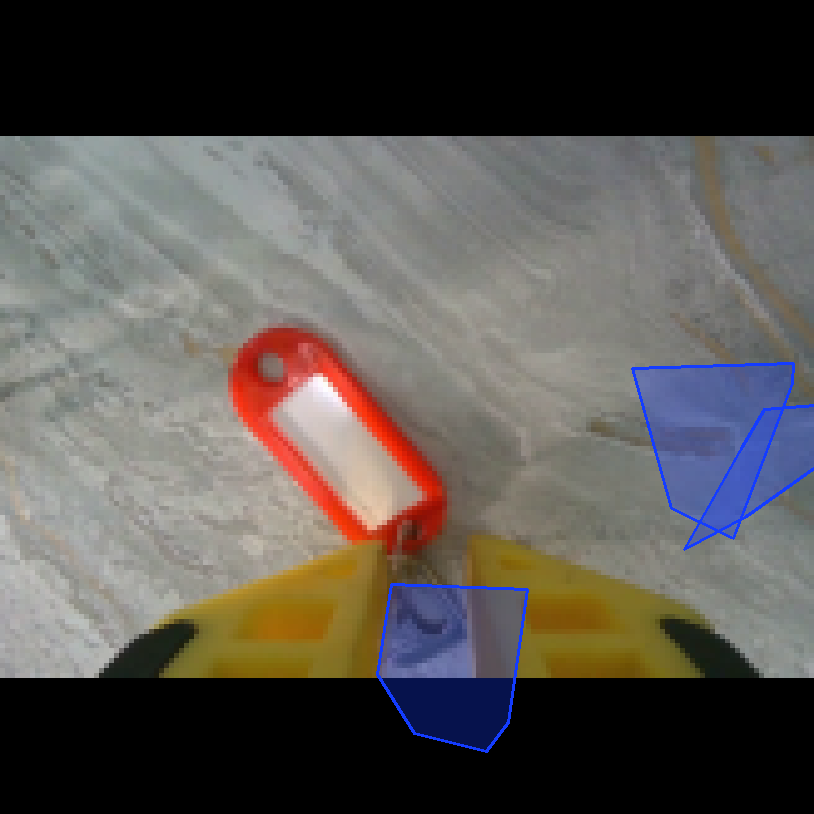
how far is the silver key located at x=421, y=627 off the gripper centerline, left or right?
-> left: 0.1 cm
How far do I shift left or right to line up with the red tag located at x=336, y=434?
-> left: 1.6 cm
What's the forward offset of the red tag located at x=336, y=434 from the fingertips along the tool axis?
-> 1.4 cm
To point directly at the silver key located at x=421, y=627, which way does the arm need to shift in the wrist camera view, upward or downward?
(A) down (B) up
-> (A) down
